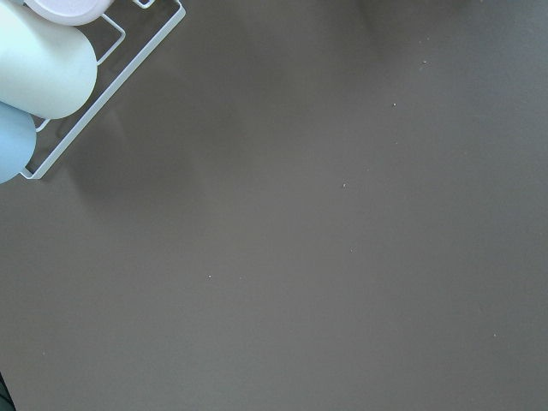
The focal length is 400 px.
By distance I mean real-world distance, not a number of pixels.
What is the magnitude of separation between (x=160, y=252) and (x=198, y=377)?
0.134 metres

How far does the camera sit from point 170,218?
0.398 metres

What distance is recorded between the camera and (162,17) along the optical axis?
1.253 ft

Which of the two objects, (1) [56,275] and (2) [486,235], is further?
(1) [56,275]

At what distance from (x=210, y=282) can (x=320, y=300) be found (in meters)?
0.112

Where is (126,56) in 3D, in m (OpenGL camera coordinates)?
(-0.144, 0.147, -0.387)

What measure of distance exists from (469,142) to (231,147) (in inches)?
8.96

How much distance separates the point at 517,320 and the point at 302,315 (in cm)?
20.9

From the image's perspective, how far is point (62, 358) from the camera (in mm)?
414

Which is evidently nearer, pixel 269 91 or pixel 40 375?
pixel 269 91

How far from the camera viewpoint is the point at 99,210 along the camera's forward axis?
401 mm

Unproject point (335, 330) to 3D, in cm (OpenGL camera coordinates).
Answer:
(6.1, -12.3, -39.7)

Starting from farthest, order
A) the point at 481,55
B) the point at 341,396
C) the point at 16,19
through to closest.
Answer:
1. the point at 341,396
2. the point at 481,55
3. the point at 16,19

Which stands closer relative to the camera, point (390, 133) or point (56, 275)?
point (390, 133)

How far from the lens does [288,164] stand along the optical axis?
1.274ft

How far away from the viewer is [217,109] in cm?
38.8

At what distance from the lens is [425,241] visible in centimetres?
38.6

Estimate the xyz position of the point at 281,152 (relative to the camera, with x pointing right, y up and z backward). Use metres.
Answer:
(0.007, 0.054, -0.388)

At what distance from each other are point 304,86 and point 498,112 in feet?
0.607

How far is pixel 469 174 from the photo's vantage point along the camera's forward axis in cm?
38.0

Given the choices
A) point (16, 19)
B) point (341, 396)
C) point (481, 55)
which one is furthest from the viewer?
point (341, 396)

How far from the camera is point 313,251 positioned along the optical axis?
0.393m

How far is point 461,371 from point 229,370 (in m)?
0.231
